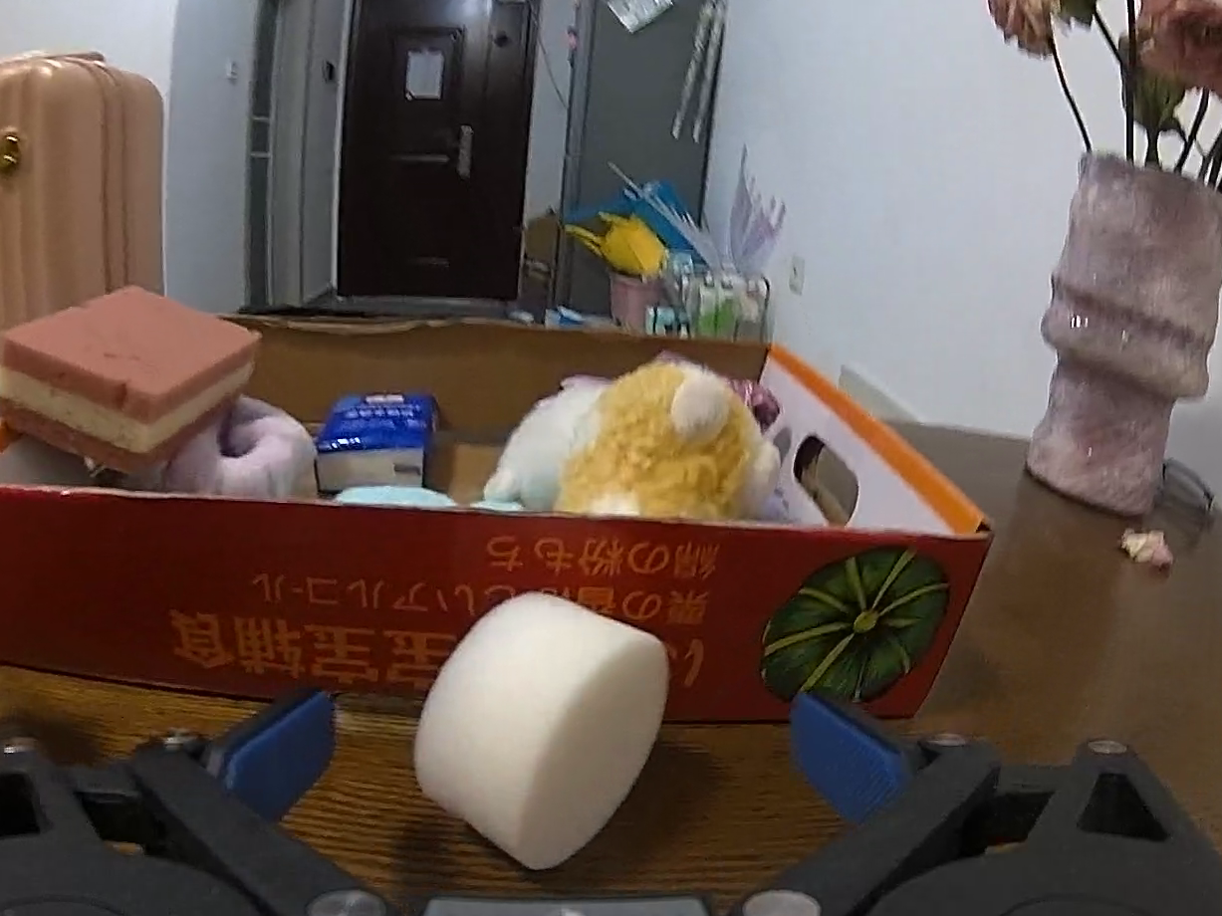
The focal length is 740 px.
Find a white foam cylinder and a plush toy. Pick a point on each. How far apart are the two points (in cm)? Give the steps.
White foam cylinder: at (541, 726), depth: about 14.1 cm
Plush toy: at (645, 449), depth: about 22.2 cm
Offset across the image: about 6.8 cm
Depth offset = 22.2 - 14.1 = 8.1 cm
Straight-line distance = sqrt(offset across the image^2 + depth offset^2) = sqrt(6.8^2 + 8.1^2) = 10.6 cm
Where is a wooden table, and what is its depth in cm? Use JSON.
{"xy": [1164, 696], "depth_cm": 23.9}
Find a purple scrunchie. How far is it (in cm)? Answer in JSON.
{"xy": [256, 449], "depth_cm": 25.0}
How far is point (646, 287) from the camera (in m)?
2.341
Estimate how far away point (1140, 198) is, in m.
0.338
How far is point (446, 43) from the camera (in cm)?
389.4
